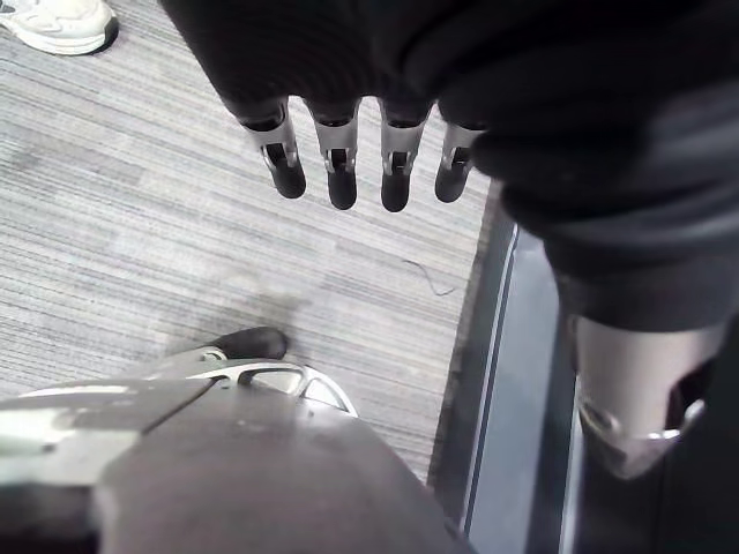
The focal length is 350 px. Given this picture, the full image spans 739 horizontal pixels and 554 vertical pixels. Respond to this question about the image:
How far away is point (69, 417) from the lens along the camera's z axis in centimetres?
10.7

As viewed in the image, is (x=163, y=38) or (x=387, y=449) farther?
(x=163, y=38)

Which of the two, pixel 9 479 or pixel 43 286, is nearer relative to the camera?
pixel 9 479

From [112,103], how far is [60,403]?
627 millimetres

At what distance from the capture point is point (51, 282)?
495mm

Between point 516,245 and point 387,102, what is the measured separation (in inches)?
19.52

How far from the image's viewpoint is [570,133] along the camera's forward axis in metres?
0.054

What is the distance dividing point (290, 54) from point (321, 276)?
0.522m

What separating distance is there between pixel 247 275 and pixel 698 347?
566mm

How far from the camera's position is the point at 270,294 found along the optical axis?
566 mm

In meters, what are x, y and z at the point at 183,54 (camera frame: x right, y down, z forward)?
(-0.333, -0.391, 0.592)

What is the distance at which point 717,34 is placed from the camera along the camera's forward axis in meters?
0.041

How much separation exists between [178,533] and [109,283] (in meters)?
0.573

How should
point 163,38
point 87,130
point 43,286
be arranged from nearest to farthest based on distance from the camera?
point 43,286 < point 87,130 < point 163,38

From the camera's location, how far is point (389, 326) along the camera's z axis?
1.984ft

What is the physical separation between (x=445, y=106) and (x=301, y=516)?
3.62 inches

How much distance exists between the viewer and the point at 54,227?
50.5 cm

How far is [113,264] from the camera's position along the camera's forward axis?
518 mm

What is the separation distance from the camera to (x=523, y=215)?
0.235 feet

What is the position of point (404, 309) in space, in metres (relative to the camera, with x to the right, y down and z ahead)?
(0.043, 0.041, 0.617)

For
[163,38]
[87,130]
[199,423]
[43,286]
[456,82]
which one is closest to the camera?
[456,82]

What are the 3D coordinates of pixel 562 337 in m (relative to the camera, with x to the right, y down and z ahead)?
(0.284, 0.079, 0.547)
